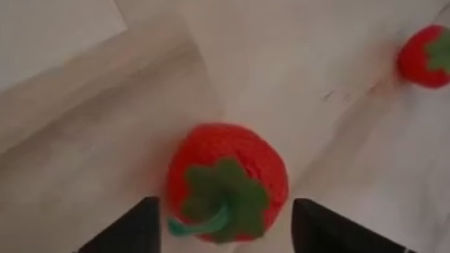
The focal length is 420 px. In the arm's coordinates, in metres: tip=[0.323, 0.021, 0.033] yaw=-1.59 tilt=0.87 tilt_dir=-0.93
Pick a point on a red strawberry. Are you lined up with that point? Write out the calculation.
Red strawberry: at (225, 181)
Going straight down, the gripper lands at: (181, 221)
Offset right in the picture ≈ 0.009 m
Offset up in the picture ≈ 0.011 m
Picture right, in the arm's axes = (cos(yaw), sin(yaw)) = (cos(-1.59), sin(-1.59)) = (-0.019, -1.000)
Picture up, in the arm's axes = (-sin(yaw), cos(yaw)) = (1.000, -0.019)
Move = offset right × picture right + offset up × picture up = 0.009 × (-0.019, -1.000) + 0.011 × (1.000, -0.019) = (0.011, -0.009) m
Target = tip + move = (0.323, 0.021) + (0.011, -0.009) = (0.334, 0.012) m
Length of the move = √(0.011² + (-0.009)²) = 0.014 m
Lined up (within 0.02 m)? 0.014 < 0.02, so yes
